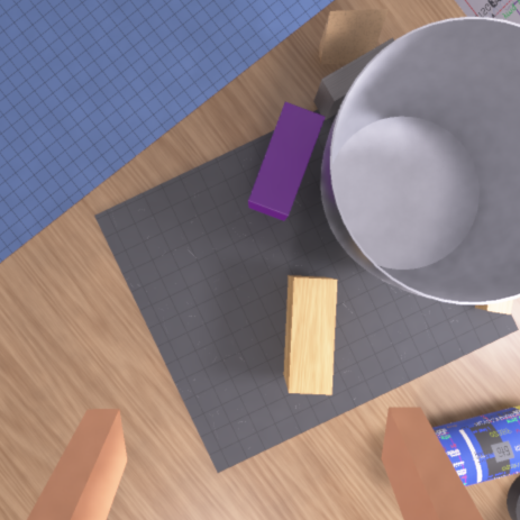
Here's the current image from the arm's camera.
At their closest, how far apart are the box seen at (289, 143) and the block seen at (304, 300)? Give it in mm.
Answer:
approximately 71 mm
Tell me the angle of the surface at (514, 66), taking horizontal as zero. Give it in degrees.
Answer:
approximately 86°
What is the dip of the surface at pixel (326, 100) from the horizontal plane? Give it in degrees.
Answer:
approximately 90°
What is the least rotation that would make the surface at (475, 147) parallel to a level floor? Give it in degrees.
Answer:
approximately 73°
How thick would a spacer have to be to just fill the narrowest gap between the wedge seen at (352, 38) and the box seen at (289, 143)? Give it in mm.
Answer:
approximately 88 mm
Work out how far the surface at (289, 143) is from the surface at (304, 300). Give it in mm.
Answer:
approximately 182 mm
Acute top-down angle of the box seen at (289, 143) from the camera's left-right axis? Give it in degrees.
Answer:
approximately 70°
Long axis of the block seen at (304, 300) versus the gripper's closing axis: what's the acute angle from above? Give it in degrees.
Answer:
approximately 87°
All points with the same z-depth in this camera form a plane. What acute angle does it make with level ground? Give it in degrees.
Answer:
approximately 1°
